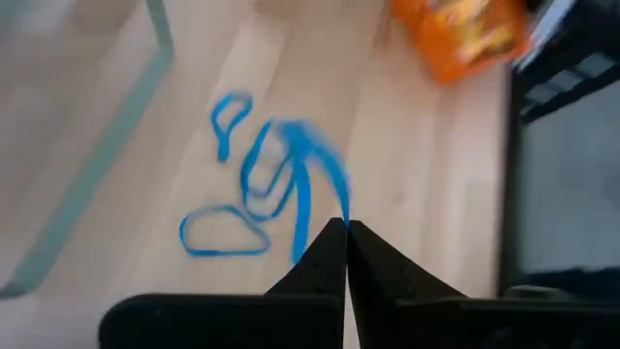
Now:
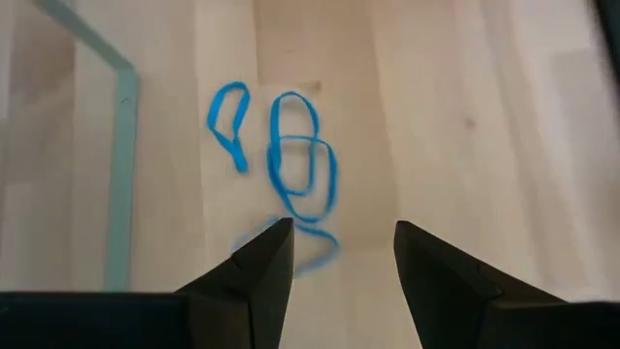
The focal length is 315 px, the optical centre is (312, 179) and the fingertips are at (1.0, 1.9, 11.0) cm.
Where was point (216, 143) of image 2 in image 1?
[211, 130]
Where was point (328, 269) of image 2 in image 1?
[254, 260]
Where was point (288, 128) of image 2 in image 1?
[268, 146]
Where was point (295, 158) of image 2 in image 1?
[265, 169]
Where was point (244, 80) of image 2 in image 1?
[252, 96]
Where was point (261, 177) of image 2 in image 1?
[233, 170]
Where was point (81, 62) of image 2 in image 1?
[135, 26]
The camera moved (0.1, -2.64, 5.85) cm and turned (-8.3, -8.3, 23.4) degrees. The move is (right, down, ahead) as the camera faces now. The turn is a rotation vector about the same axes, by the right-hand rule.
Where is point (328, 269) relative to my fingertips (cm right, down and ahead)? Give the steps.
Same point in image 1: (254, 260)
Lens distortion: small
Without the rotation = (254, 260) rotated by (8.3, 8.3, -23.4) degrees = (326, 220)
Shift in y = 220 − 269 = -49 px
Pixels from centre = 220 − 179 = 41 px
Depth = (focal length × move down − pixels from centre × move ahead) / shift = (315 × (-2.64) − 41 × 5.85) / (-49) = (-831.6 − 239.85) / (-49) = -1071.45 / (-49) = 21.9 cm
Right of the camera = (x − centre x) × depth / focal length = (328 − 312) × 21.9 / 315 = 1.1 cm
Down from the camera = (y − centre y) × depth / focal length = (269 − 179) × 21.9 / 315 = 6.3 cm
Offset = (right, down, depth) − fingertips = (1.1, 6.3, 21.9) − (1.0, 1.9, 11.0) = (0.1, 4.4, 10.9) cm
Is that point where the fingertips would close? no
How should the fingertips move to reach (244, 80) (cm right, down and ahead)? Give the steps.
Same point in image 1: (252, 96)
Lens distortion: small
Without the rotation = (252, 96) rotated by (8.3, 8.3, -23.4) degrees = (258, 72)
Shift in x = 258 − 244 = 14 px
Pixels from centre = 258 − 312 = -54 px
Depth = (focal length × move right − pixels from centre × move ahead) / shift = (315 × 0.1 − (-54) × 5.85) / 14 = (31.5 − (-315.9)) / 14 = 347.4 / 14 = 24.8 cm
Right of the camera = (x − centre x) × depth / focal length = (244 − 312) × 24.8 / 315 = -5.4 cm
Down from the camera = (y − centre y) × depth / focal length = (80 − 179) × 24.8 / 315 = -7.8 cm
Offset = (right, down, depth) − fingertips = (-5.4, -7.8, 24.8) − (1.0, 1.9, 11.0) = (-6.4, -9.7, 13.8) cm
Is that point where the fingertips would close? no
